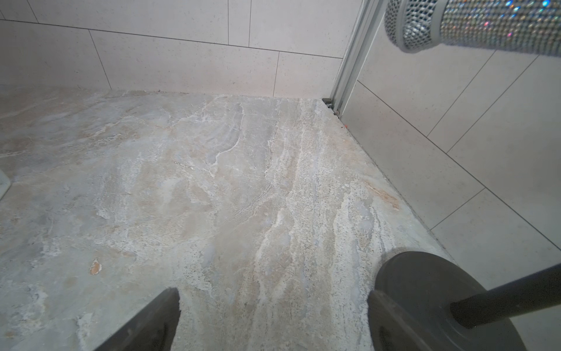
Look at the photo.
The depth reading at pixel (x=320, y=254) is 19.4 centimeters.
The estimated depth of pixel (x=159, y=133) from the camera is 28.4 centimeters.
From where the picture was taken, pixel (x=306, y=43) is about 38.2 centimeters away.
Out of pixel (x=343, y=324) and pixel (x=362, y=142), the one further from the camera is pixel (x=362, y=142).
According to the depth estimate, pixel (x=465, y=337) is 14.4 centimeters from the camera.
